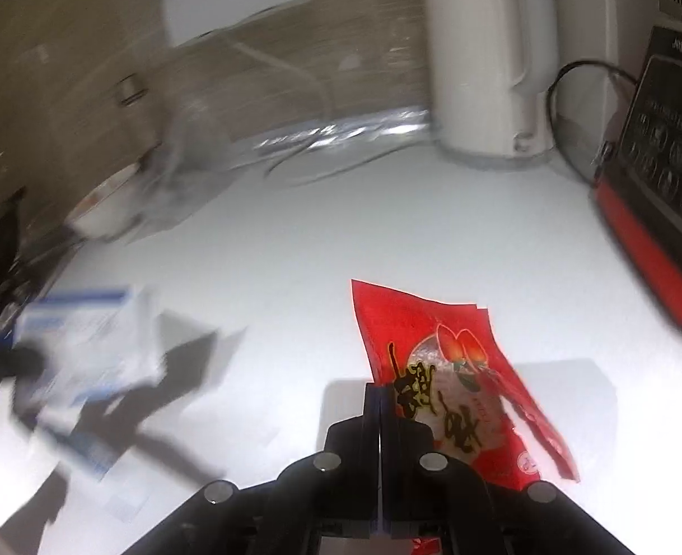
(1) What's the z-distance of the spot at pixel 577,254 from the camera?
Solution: 230 mm
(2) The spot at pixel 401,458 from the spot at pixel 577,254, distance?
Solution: 239 mm
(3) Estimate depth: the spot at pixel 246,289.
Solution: 297 mm
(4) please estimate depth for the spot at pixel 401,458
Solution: 81 mm
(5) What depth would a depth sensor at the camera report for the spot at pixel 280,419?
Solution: 200 mm
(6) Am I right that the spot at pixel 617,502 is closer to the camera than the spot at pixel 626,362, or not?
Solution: yep
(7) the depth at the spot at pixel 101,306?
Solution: 166 mm
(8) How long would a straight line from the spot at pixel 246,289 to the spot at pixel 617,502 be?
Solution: 313 mm
